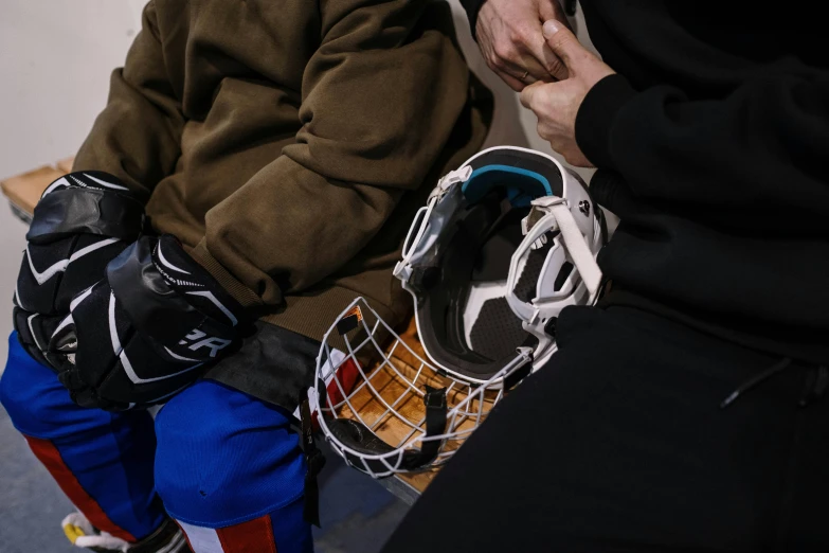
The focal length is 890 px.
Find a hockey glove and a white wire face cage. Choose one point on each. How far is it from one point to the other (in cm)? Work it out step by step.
Hockey glove: at (144, 328), depth ≈ 85.6 cm
White wire face cage: at (396, 397), depth ≈ 94.8 cm
Gap across the image ≈ 25.4 cm
Depth gap = 94.8 - 85.6 = 9.2 cm
Distance = √(gap across the image² + depth gap²) = √(25.4² + 9.2²) = 27.0 cm
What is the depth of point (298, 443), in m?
0.914
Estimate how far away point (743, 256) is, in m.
0.711
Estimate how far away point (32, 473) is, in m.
1.238
